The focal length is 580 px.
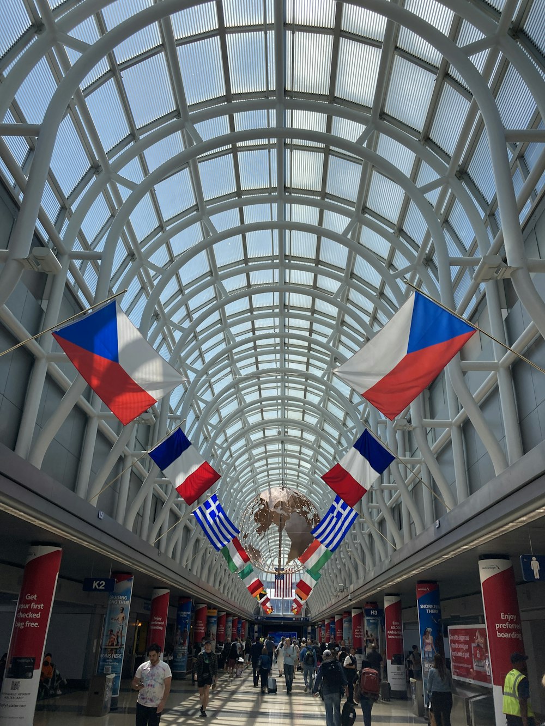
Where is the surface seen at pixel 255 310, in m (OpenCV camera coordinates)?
(-1.00, -3.08, 33.69)

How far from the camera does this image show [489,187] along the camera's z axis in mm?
15719

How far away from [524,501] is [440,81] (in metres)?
11.9

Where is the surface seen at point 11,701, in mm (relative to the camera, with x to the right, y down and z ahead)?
(-5982, 7748, 13242)

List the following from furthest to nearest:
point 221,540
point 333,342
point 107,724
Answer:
1. point 333,342
2. point 221,540
3. point 107,724

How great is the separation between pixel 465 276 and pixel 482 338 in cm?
288

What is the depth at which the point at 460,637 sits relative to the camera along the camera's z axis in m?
17.4

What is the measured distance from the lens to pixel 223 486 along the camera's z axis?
44.4 metres

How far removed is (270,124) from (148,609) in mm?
30612

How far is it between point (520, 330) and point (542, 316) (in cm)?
407

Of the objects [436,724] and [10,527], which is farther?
[10,527]

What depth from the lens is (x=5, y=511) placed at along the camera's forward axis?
38.9 ft

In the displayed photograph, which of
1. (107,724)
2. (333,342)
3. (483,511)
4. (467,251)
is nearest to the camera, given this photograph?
(483,511)

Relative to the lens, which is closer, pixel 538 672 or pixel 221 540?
pixel 538 672

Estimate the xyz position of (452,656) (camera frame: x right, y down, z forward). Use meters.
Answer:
(5.60, 9.12, 17.98)

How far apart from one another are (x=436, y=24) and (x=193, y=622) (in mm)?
46971

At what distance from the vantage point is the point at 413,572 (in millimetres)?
21250

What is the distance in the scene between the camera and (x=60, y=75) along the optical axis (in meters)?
14.8

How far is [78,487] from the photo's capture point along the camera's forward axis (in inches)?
709

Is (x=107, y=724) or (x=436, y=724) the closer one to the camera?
(x=436, y=724)

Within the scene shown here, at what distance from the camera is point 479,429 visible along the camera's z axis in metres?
12.8

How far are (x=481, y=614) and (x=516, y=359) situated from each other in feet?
47.1

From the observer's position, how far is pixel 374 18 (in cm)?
1614
